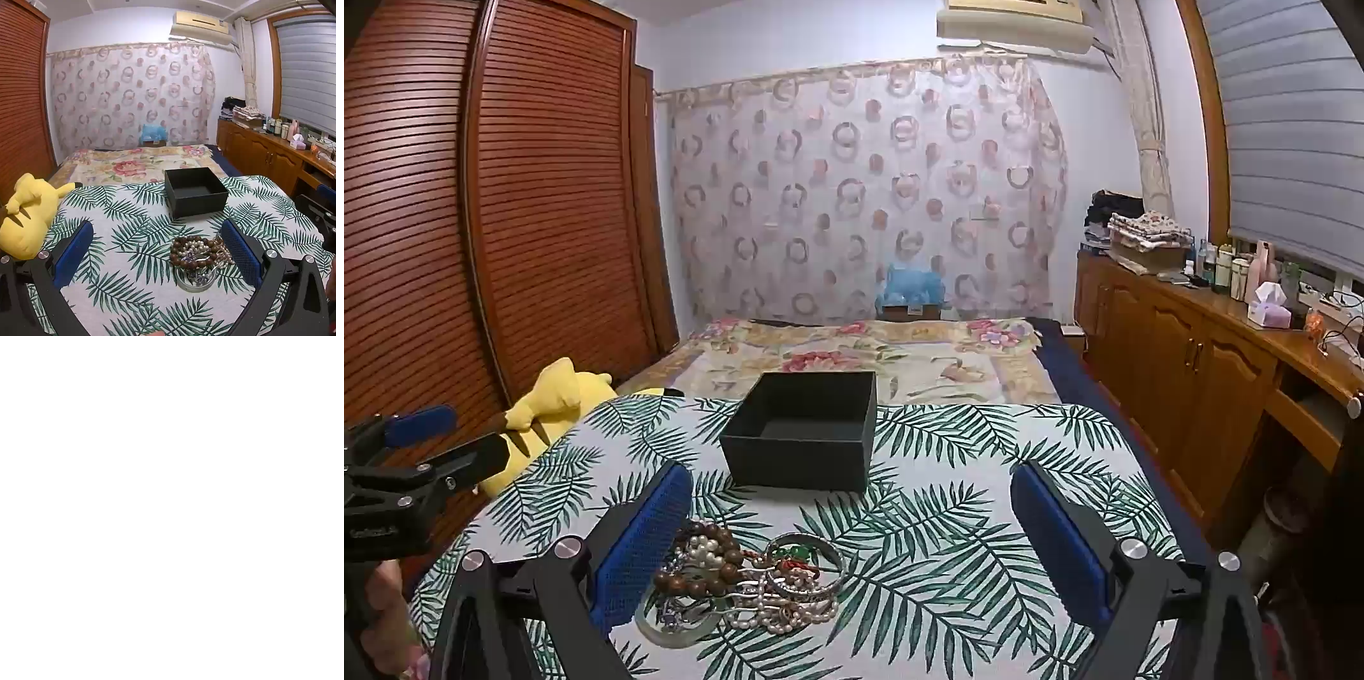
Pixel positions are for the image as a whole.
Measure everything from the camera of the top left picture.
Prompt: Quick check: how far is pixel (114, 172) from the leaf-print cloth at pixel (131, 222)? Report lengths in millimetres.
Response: 890 millimetres

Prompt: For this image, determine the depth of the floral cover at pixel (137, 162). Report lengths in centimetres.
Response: 130.3 centimetres

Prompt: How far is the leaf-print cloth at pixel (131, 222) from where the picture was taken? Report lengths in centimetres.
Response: 32.8 centimetres

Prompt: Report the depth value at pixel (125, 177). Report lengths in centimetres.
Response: 107.8 centimetres

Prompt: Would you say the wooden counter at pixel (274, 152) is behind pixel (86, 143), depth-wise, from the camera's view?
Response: no

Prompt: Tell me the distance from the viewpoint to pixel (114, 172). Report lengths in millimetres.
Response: 1153 millimetres

